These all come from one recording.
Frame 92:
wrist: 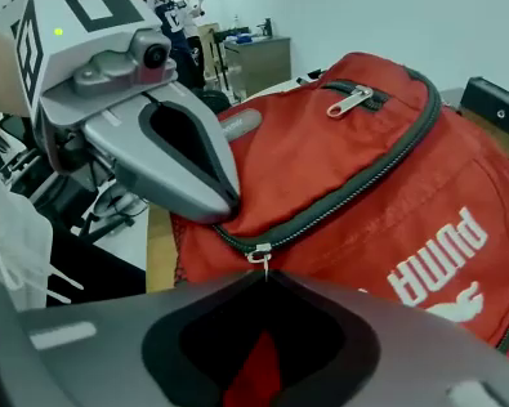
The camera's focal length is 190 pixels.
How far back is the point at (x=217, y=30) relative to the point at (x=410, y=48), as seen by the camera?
203 cm
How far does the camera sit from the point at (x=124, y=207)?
138 cm
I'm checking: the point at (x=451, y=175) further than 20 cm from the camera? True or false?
False
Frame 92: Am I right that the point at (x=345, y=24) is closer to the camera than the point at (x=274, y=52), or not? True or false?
True
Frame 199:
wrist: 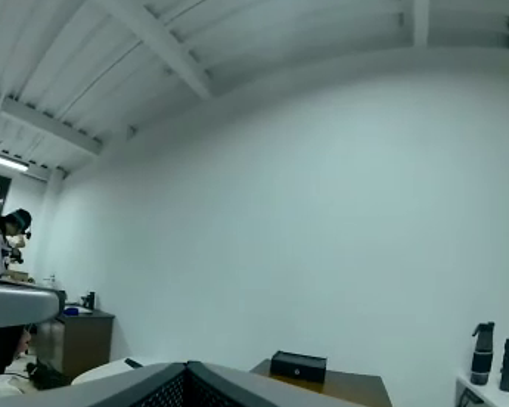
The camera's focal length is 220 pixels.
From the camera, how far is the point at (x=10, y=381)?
36 cm
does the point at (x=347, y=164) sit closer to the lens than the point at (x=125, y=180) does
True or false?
True
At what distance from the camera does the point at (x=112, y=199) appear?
198 cm
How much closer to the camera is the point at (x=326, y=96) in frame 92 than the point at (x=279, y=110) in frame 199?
140 cm
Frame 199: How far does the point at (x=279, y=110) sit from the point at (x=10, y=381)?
211 cm
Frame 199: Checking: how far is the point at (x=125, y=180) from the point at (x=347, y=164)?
188 cm
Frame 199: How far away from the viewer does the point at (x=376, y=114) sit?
130 cm
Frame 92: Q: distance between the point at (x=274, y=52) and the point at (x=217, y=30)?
219 cm
